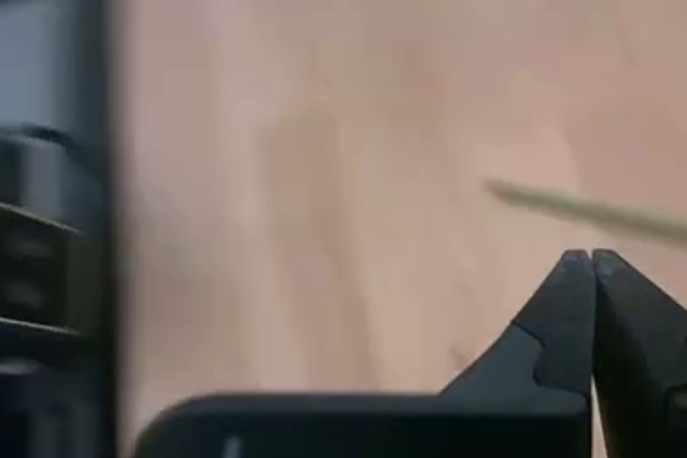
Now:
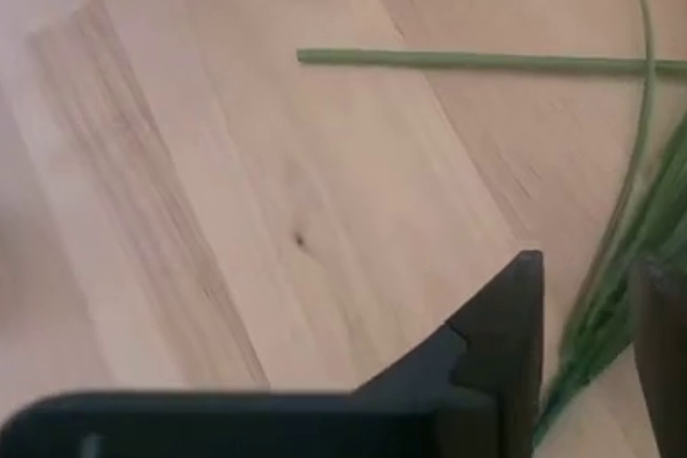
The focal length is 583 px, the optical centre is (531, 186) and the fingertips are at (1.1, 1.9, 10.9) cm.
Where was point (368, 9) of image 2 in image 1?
[555, 157]
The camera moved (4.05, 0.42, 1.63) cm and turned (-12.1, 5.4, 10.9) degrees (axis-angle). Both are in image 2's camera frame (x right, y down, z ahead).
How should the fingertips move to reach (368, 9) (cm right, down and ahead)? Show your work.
Match in image 1: (555, 157)
Lens distortion: small
Without the rotation = (555, 157) rotated by (12.1, -5.4, -10.9) degrees = (482, 32)
Parallax in x = 482 - 368 = 114 px
Pixels from centre = 482 - 531 = -49 px
Depth = (focal length · move right - pixels from centre · move ahead) / parallax = (583 · 4.05 - (-49) · 1.63) / 114 = (2361.15 - (-79.87)) / 114 = 2441.02 / 114 = 21.4 cm
Right of the camera = (x - centre x) · depth / focal length = (368 - 531) · 21.4 / 583 = -6.0 cm
Down from the camera = (y - centre y) · depth / focal length = (9 - 186) · 21.4 / 583 = -6.5 cm
Offset = (right, down, depth) - fingertips = (-6.0, -6.5, 21.4) - (1.1, 1.9, 10.9) = (-7.1, -8.4, 10.5) cm
If I closed now, would that point be between the fingertips? no
